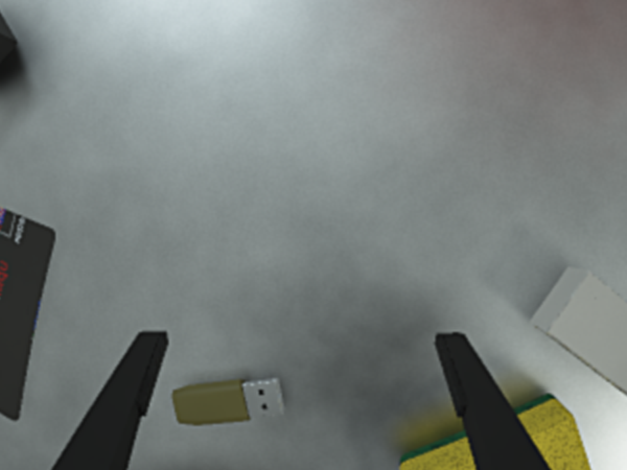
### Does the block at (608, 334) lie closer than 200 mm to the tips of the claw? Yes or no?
Yes.

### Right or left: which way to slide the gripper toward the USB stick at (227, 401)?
Left.

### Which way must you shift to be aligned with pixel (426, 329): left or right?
Right.

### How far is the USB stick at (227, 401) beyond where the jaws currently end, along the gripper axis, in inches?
Around 0.7 in.

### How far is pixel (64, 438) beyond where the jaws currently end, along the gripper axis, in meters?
Around 0.023 m.

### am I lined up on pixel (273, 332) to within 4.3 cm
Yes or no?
Yes.

